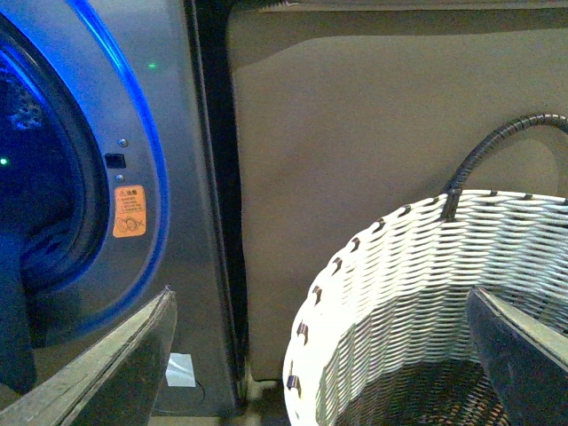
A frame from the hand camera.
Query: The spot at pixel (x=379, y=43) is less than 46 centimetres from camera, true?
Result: yes
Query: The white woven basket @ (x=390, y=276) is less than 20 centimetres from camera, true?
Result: no
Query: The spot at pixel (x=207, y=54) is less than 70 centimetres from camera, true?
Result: yes
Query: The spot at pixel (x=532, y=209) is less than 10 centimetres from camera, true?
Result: no
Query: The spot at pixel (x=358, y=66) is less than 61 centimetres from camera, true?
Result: yes
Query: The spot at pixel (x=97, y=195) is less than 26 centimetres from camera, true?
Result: no
